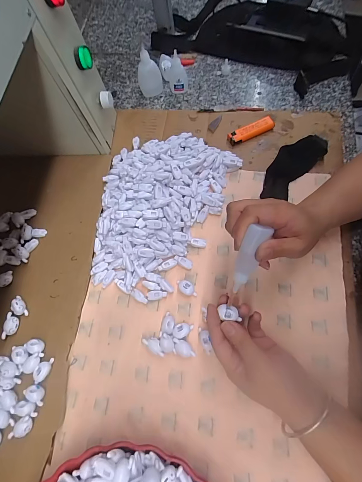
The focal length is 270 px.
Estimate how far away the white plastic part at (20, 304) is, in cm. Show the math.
Edge pixels: (19, 295), (19, 316)
Actual size: about 2.9 cm
Size in pixels = 316 - 295 = 21 px
Depth = focal length * actual size / size in pixels = 270 * 2.9 / 21 = 37.3 cm
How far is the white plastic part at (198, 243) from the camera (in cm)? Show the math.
Edge pixels: (190, 241), (206, 244)
Actual size: about 2.5 cm
Size in pixels = sqrt((206 - 190)^2 + (244 - 241)^2) = 16 px
Depth = focal length * actual size / size in pixels = 270 * 2.5 / 16 = 42.2 cm
